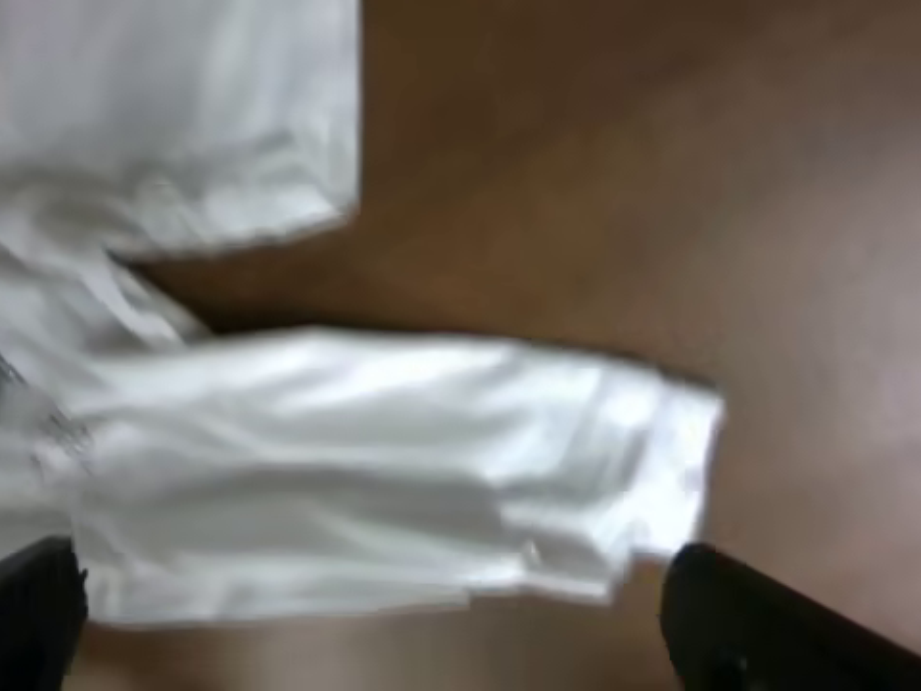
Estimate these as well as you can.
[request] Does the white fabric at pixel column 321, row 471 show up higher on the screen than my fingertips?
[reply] yes
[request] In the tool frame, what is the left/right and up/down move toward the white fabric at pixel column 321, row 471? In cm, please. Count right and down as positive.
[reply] [-2.9, 13.5]
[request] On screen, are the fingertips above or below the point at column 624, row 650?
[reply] above
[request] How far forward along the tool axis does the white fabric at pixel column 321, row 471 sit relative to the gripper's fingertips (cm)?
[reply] 21.1
